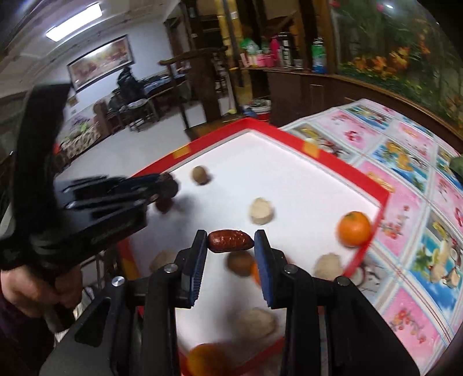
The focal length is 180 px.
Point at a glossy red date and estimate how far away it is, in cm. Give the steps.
Location: (229, 241)
Opposite edges: (230, 229), (231, 252)
Size in pixels = √((231 - 230)² + (252 - 229)²) = 23 px
Actual size ≈ 1.5 cm
Distance = focal length × actual size / size in pixels = 180 × 1.5 / 23 = 11.7 cm
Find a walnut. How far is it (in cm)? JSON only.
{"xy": [240, 263], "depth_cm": 13.3}
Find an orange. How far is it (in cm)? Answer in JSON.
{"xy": [354, 228], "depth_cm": 12.6}
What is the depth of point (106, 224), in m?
0.080
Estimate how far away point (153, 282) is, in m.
0.065
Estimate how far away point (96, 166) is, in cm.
228.1
